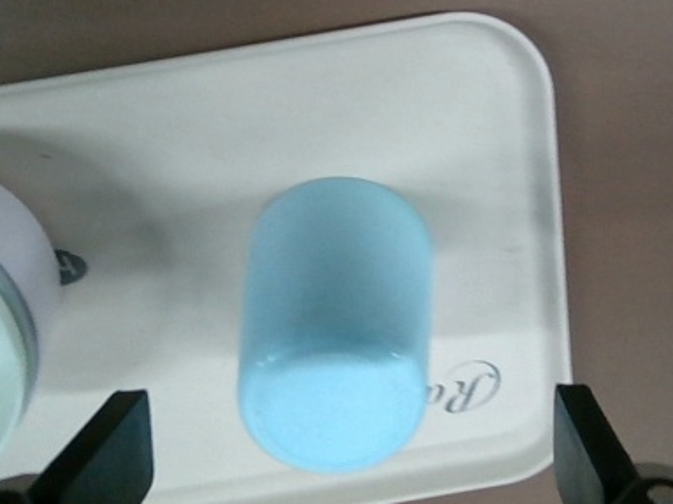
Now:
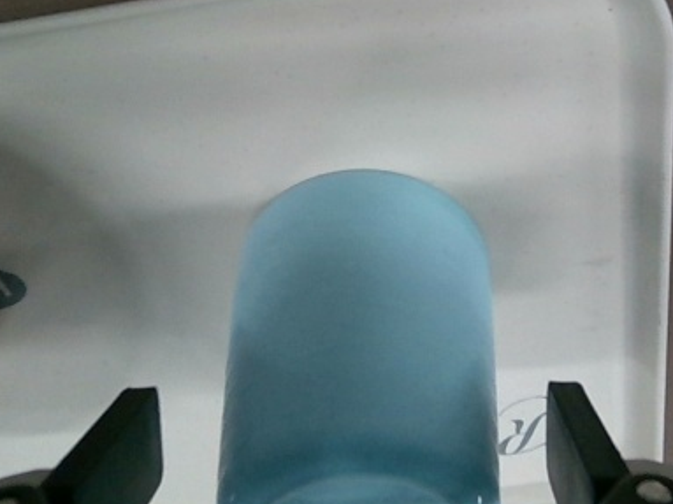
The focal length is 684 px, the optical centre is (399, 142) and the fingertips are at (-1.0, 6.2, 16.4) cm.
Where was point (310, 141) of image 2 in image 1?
[301, 156]
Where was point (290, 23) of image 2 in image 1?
[286, 73]
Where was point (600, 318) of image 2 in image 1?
[518, 295]
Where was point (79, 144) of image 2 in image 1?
[137, 157]
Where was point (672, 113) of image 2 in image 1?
[555, 143]
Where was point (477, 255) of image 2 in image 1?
[421, 239]
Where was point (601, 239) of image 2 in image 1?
[515, 233]
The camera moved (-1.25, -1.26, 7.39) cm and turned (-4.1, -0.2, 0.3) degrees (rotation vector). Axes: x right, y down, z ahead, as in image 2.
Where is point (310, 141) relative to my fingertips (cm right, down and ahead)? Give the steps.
Match in image 1: (301, 156)
Lens distortion: small
With the camera's turn undone = (301, 156) rotated by (4.1, 0.2, -0.3) degrees = (303, 108)
Parallax in y = 108 − 141 = -33 px
Pixels from centre = 108 − 142 = -34 px
Depth = (focal length × move down − pixels from centre × move ahead) ÷ parallax = (684 × (-1.26) − (-34) × 7.39) ÷ (-33) = (-861.84 − (-251.26)) ÷ (-33) = -610.58 ÷ (-33) = 18.5 cm
Right of the camera = (x − centre x) × depth ÷ focal length = (310 − 399) × 18.5 ÷ 684 = -2.4 cm
Down from the camera = (y − centre y) × depth ÷ focal length = (141 − 142) × 18.5 ÷ 684 = 0.0 cm
From the fingertips = (right, down, depth) − fingertips = (-2.4, 0.0, 18.5) − (-1.0, 6.2, 16.4) = (-1.4, -6.2, 2.1) cm
Would closing now pinch that exact spot? no
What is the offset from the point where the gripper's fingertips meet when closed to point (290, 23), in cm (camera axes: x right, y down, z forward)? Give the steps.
Match in image 1: (286, 73)
Lens distortion: small
With the camera's turn undone = (286, 73) rotated by (4.1, 0.2, -0.3) degrees = (287, 24)
Parallax in x = 287 − 290 = -3 px, too small to triangulate
Depth ≈ 17.0 cm
Right of the camera = (x − centre x) × depth ÷ focal length = (290 − 399) × 17.0 ÷ 684 = -2.7 cm
Down from the camera = (y − centre y) × depth ÷ focal length = (23 − 142) × 17.0 ÷ 684 = -3.0 cm
From the fingertips = (right, down, depth) − fingertips = (-2.7, -3.0, 17.0) − (-1.0, 6.2, 16.4) = (-1.7, -9.2, 0.6) cm
Would closing now pinch that exact spot? no
